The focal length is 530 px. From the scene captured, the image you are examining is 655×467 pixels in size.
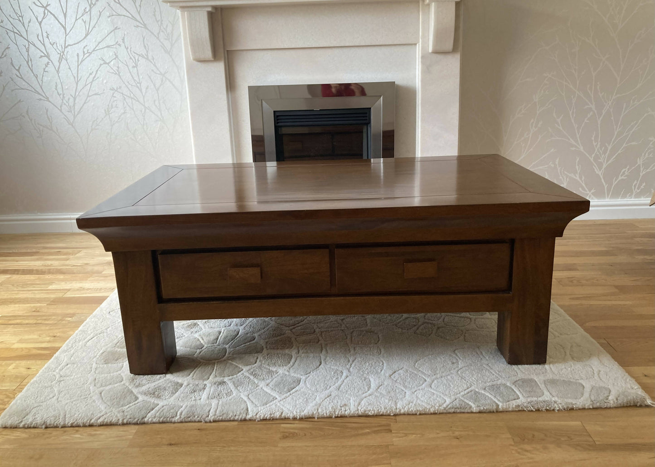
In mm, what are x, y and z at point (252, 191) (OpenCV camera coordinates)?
(-213, -120, 1503)

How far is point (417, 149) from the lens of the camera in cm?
278

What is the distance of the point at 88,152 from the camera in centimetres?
301

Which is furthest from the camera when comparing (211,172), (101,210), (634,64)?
(634,64)

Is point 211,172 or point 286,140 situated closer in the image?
point 211,172

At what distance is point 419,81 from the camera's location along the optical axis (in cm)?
269

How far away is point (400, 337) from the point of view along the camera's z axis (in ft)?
5.28

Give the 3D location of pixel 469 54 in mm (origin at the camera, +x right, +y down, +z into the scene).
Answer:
(756, -952, 2797)

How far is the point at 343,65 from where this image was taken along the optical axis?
8.88 ft

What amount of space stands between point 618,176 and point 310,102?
69.8 inches

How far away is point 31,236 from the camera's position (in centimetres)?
301

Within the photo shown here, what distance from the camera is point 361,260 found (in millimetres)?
1367

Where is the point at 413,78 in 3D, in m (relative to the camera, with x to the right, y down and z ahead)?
(0.44, -0.80, 2.71)

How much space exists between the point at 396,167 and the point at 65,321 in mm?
1274

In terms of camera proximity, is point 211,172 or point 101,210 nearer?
point 101,210

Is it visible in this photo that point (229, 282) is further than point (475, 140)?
No

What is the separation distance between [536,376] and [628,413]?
218mm

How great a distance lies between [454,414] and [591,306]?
86 centimetres

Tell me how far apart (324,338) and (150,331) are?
51cm

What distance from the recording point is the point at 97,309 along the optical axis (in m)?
1.90

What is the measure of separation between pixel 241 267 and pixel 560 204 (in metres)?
0.80

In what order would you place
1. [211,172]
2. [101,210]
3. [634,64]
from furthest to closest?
1. [634,64]
2. [211,172]
3. [101,210]

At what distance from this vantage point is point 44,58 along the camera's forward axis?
113 inches
